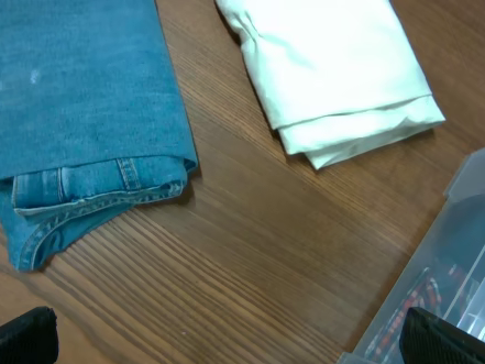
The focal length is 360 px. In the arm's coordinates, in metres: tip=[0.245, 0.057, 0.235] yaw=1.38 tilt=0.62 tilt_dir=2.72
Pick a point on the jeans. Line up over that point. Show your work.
Jeans: at (83, 135)
Where the gripper would land: (187, 271)
Gap right in the image ≈ -0.092 m
Gap up in the image ≈ 0.113 m
Image right, in the arm's axes = (cos(yaw), sin(yaw)) = (cos(1.38), sin(1.38)) = (0.190, 0.982)
Image up, in the arm's axes = (-sin(yaw), cos(yaw)) = (-0.982, 0.190)
Move = gap right × image right + gap up × image up = -0.092 × (0.190, 0.982) + 0.113 × (-0.982, 0.190) = (-0.128, -0.069) m
Goal = tip + move = (0.245, 0.057) + (-0.128, -0.069) = (0.117, -0.012) m
Distance to move = √((-0.128)² + (-0.069)²) = 0.145 m
Lined up already (within 0.02 m)? 0.145 ≥ 0.02, so no
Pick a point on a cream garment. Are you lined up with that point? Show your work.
Cream garment: at (334, 70)
Where the gripper would land: (187, 271)
Gap right in the image ≈ 0.134 m
Gap up in the image ≈ 0.194 m
Image right, in the arm's axes = (cos(yaw), sin(yaw)) = (cos(1.38), sin(1.38)) = (0.190, 0.982)
Image up, in the arm's axes = (-sin(yaw), cos(yaw)) = (-0.982, 0.190)
Move = gap right × image right + gap up × image up = 0.134 × (0.190, 0.982) + 0.194 × (-0.982, 0.190) = (-0.165, 0.168) m
Goal = tip + move = (0.245, 0.057) + (-0.165, 0.168) = (0.080, 0.225) m
Distance to move = √((-0.165)² + 0.168²) = 0.235 m
Lined up (within 0.02 m)? 0.235 ≥ 0.02, so no
